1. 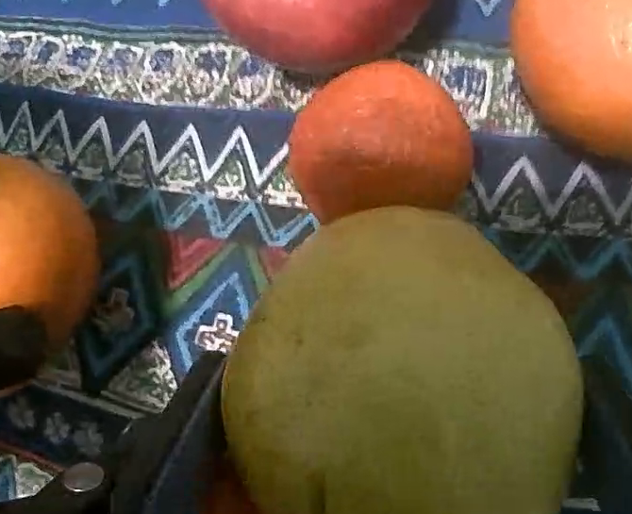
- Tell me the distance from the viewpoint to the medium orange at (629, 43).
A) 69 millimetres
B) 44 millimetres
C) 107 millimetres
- C) 107 millimetres
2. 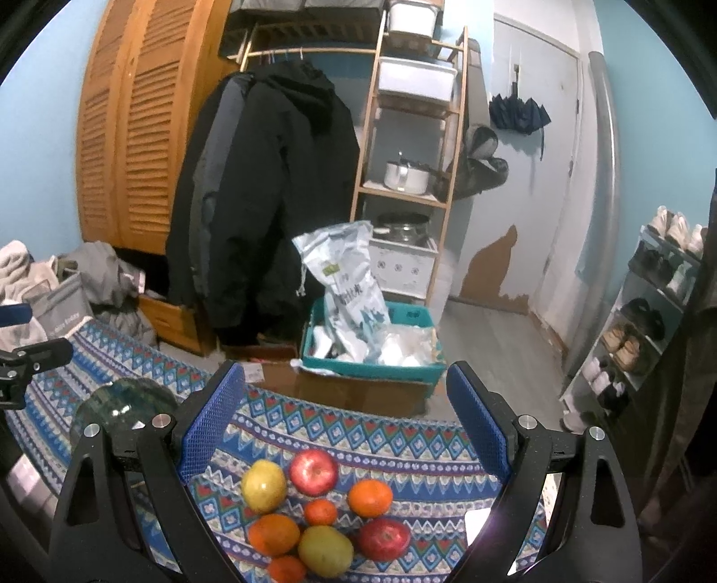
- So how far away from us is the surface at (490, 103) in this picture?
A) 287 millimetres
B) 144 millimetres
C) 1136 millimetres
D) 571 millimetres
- C) 1136 millimetres
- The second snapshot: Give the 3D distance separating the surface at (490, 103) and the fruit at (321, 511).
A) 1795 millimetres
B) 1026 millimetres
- A) 1795 millimetres
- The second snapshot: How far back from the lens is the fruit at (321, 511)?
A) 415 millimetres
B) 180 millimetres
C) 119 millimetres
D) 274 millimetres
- D) 274 millimetres
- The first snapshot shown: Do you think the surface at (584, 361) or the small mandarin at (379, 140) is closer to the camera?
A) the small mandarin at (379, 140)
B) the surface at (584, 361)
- B) the surface at (584, 361)
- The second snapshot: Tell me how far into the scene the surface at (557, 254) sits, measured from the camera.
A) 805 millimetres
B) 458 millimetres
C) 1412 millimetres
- C) 1412 millimetres
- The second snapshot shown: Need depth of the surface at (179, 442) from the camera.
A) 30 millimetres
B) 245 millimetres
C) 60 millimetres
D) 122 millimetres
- C) 60 millimetres
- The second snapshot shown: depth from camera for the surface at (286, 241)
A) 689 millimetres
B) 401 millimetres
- A) 689 millimetres
